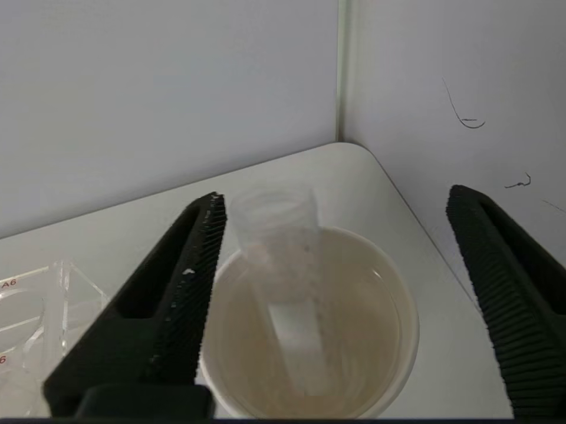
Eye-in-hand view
**Estimate, in the real 3D scene, the distance from the spot at pixel column 139, row 235 to the spot at pixel column 490, row 36. I need it in m. Number only.**
0.242

**How far from the camera would you say the spot at pixel column 494, row 21 is? I need it in m. Number only.**
0.138

**Distance of the spot at pixel column 223, row 110 from the lens? I need it in m. Number only.**
0.274

**What is the depth value of the spot at pixel column 490, row 36? I need it in m. Number only.**
0.142

**Which one is closer to the lens, the spot at pixel column 92, row 19 or the spot at pixel column 392, row 302, in this image?**
spot at pixel column 392, row 302

**Which object has the greater depth, the spot at pixel column 488, row 100 or the spot at pixel column 139, row 235?**
spot at pixel column 139, row 235

**In three-dimensional space, how far apart are the spot at pixel column 494, row 21 and the spot at pixel column 392, row 302? I need it in m. Number only.**
0.111

